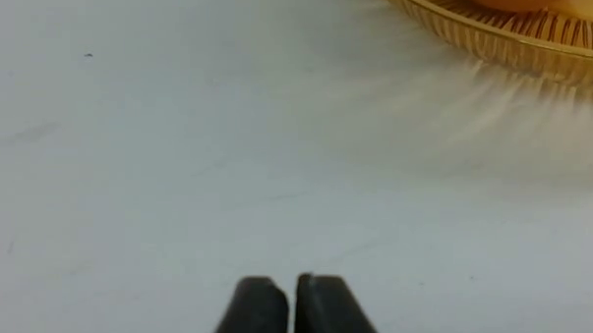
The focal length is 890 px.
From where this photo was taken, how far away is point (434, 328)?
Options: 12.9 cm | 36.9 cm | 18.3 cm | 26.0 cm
26.0 cm
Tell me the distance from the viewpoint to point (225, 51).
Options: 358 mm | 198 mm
358 mm
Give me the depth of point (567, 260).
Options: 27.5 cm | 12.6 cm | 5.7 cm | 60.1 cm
27.5 cm
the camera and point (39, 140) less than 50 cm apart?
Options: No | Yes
Yes
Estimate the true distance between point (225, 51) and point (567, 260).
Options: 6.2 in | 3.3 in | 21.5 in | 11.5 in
6.2 in
